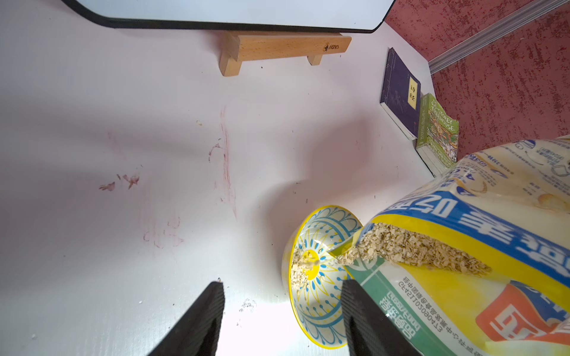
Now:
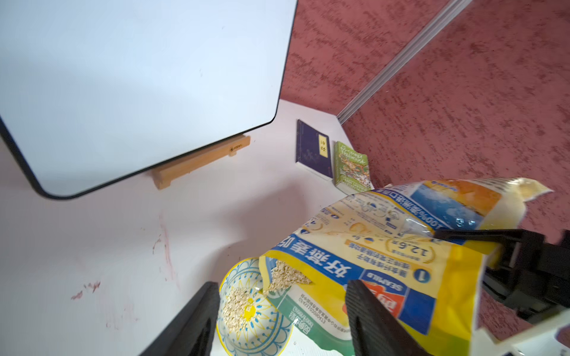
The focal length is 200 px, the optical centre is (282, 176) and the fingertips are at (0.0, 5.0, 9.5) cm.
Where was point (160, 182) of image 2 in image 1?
[231, 57]
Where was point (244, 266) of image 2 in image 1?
[324, 214]
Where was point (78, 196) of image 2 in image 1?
[119, 24]
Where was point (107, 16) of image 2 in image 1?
out of view
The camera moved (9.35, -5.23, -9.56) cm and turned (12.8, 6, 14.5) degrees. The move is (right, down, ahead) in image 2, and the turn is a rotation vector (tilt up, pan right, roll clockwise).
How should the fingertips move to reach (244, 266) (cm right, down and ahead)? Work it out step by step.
In image 1: (324, 214)
Lens distortion: small
With the camera's turn undone = (324, 214) rotated by (-12.8, -6, -14.5) degrees = (319, 251)
Parallax in x = 319 − 244 = 75 px
Pixels from centre = 319 − 282 = 37 px
Depth = (focal length × move right − pixels from centre × move ahead) ÷ parallax = (200 × 9.35 − 37 × (-9.56)) ÷ 75 = (1870 − (-353.72)) ÷ 75 = 2223.72 ÷ 75 = 29.6 cm
Right of the camera ≈ -5.7 cm
Down from the camera ≈ 12.5 cm
Offset = (right, down, depth) − fingertips = (-5.7, 12.5, 29.6) − (0.0, 5.0, 9.5) = (-5.7, 7.5, 20.1) cm
Is that point where the fingertips would close? no
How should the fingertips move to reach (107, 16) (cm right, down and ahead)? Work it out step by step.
In image 1: out of view, so can't triangulate
Depth by eye ≈ 18.1 cm
Right of the camera ≈ -15.9 cm
Down from the camera ≈ -13.6 cm
Offset = (right, down, depth) − fingertips = (-15.9, -13.6, 18.1) − (0.0, 5.0, 9.5) = (-15.9, -18.6, 8.6) cm
Is that point where the fingertips would close? no
